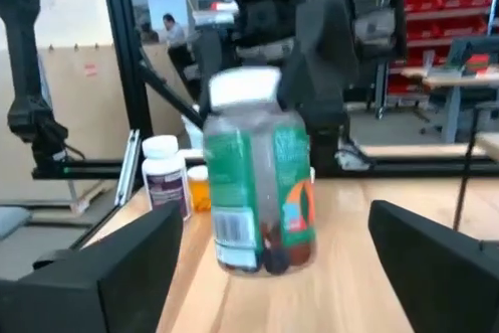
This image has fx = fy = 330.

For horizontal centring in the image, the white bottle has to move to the right.
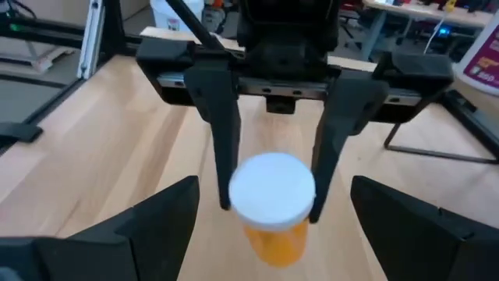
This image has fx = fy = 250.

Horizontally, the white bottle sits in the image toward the right.
